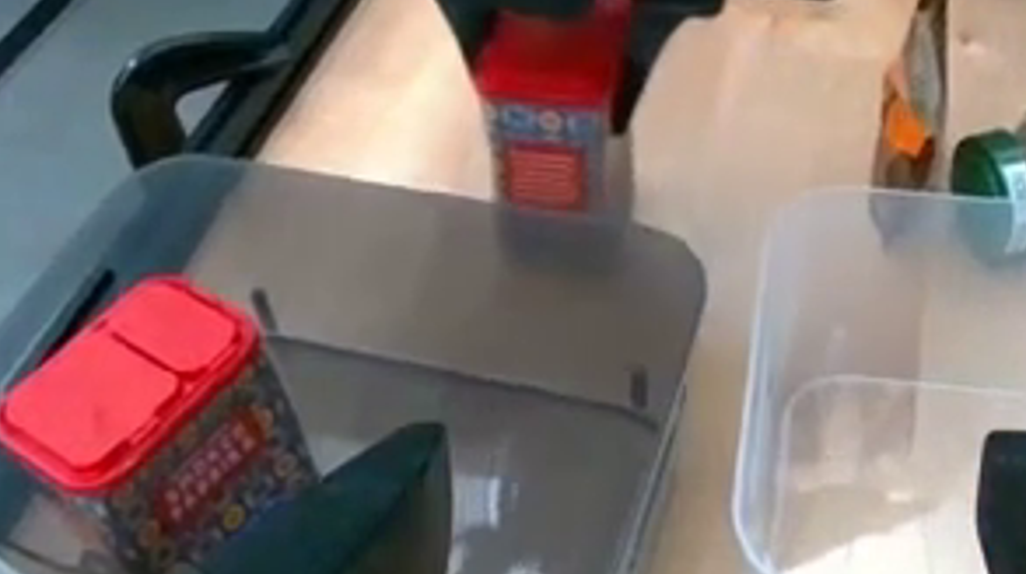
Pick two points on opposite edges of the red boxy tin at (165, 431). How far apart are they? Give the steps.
Physical span ≈ 5.9 cm
Edge pixels: (78, 504), (261, 352)
Span in pixels = √((261 - 78)² + (504 - 352)²) = 238 px
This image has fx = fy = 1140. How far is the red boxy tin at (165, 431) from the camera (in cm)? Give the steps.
Depth = focal length · physical span / span in pixels = 1140 · 5.9 / 238 = 28.3 cm
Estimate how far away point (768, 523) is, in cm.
35.7
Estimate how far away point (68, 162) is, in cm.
181.4
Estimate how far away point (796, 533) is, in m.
0.35
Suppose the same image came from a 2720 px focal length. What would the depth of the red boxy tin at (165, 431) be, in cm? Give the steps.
Depth = focal length · physical span / span in pixels = 2720 · 5.9 / 238 = 67.4 cm
